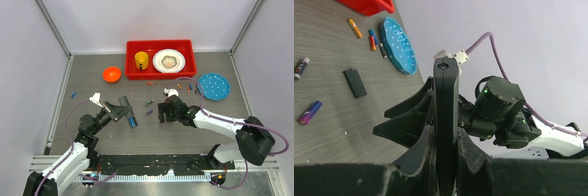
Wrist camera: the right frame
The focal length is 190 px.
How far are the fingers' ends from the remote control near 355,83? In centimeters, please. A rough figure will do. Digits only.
30

